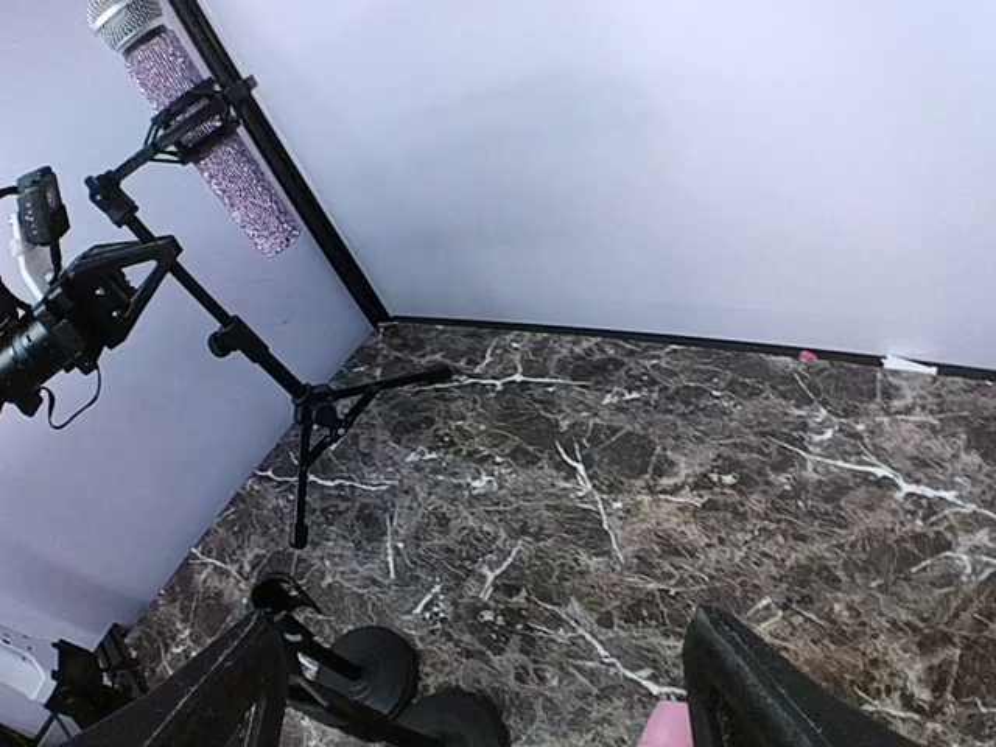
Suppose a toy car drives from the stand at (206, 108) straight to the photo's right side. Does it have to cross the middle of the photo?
yes

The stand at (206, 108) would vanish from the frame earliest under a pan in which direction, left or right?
right

